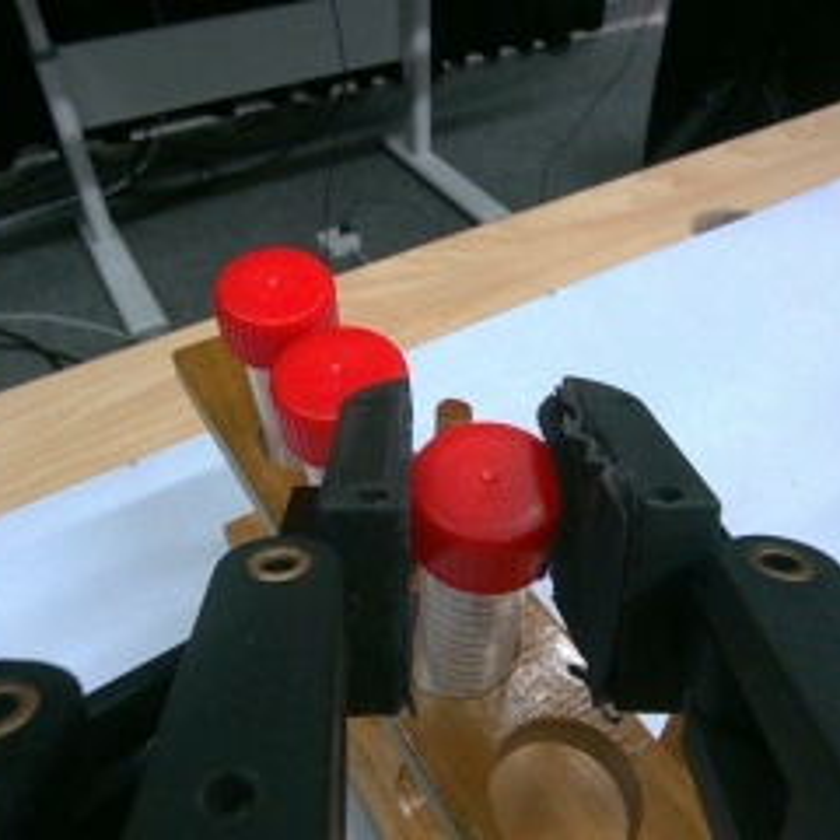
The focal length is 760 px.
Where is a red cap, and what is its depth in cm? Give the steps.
Pixel: (488, 498)
Endpoints: (486, 425), (486, 593)
Size in the image = 593 − 425 = 168 px
True size ≈ 2.0 cm
Depth = focal length × true size / size in the image = 760 × 2.0 / 168 = 9.0 cm
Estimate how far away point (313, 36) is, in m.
1.54
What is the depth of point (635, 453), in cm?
8.2
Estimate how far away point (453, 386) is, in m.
0.31
